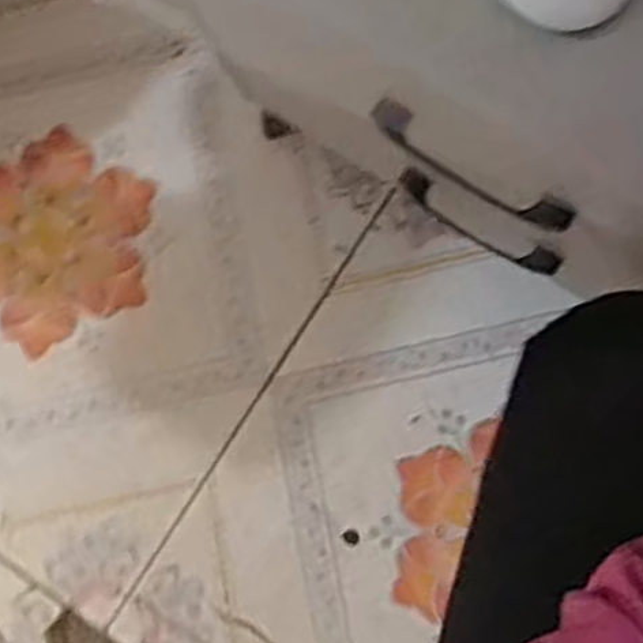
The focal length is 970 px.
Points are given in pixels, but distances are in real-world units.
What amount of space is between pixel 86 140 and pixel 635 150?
1.928 ft

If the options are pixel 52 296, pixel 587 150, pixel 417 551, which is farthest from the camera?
pixel 52 296

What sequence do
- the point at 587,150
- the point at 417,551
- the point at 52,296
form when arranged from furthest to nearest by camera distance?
the point at 52,296 > the point at 417,551 > the point at 587,150

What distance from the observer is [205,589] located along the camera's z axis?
887mm

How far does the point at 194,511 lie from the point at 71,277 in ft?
0.802

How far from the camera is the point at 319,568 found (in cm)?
87.2

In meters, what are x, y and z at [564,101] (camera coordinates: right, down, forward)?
(0.150, -0.136, 0.578)

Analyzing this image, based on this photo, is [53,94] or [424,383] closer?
[424,383]

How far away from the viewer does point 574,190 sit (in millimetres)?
618

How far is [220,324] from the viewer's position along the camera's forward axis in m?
0.908

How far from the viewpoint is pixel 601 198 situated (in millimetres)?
600

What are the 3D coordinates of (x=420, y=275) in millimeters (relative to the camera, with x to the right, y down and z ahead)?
(89, -41, 871)

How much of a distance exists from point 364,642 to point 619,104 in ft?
1.703

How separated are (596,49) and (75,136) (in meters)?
0.587

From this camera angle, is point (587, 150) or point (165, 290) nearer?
point (587, 150)

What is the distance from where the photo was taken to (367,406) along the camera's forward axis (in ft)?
2.894

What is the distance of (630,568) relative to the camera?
31.7cm

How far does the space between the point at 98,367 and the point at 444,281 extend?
0.325 m

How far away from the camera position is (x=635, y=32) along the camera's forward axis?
20.00 inches

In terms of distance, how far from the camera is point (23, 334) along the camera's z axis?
0.941 metres

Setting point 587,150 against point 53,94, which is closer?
point 587,150

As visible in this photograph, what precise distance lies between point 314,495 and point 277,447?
0.053 metres

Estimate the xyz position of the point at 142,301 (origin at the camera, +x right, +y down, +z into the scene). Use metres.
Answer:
(-0.162, -0.020, 0.925)
